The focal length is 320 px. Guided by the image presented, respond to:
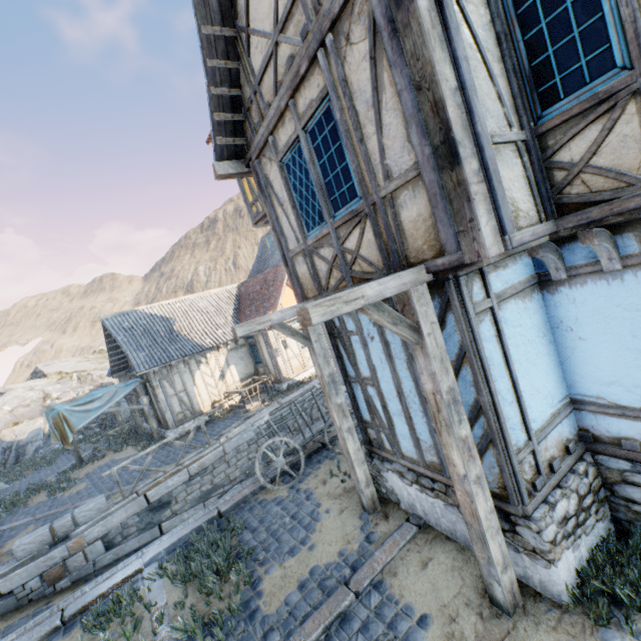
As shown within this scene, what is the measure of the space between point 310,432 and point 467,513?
199 inches

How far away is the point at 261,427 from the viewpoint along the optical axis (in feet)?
26.0

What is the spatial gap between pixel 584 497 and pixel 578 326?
2112mm

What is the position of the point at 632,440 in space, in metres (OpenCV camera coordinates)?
(3.82, 1.46, 3.92)

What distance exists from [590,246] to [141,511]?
1257 centimetres

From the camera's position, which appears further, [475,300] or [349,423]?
[349,423]

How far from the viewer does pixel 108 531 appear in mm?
9219

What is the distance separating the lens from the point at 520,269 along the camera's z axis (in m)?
4.09

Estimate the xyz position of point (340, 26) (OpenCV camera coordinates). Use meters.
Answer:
(0.21, -3.14, 3.43)

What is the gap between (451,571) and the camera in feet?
14.5

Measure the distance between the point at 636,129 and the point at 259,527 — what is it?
26.5 feet

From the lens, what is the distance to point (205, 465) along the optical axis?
11.3m

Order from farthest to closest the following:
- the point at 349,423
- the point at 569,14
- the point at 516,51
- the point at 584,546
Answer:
the point at 349,423 > the point at 584,546 > the point at 516,51 > the point at 569,14

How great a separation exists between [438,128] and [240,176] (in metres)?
4.68

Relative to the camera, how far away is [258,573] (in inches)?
215

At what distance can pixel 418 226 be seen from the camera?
3.41 metres

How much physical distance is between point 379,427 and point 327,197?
12.9 ft

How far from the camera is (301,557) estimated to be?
5.50 meters

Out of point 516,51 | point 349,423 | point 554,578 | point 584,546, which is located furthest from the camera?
point 349,423

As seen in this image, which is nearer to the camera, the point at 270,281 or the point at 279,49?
the point at 279,49

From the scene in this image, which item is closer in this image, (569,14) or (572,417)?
(569,14)

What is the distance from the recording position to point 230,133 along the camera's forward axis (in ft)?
19.5

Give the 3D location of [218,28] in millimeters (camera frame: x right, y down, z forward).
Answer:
(-1588, -4562, 5008)
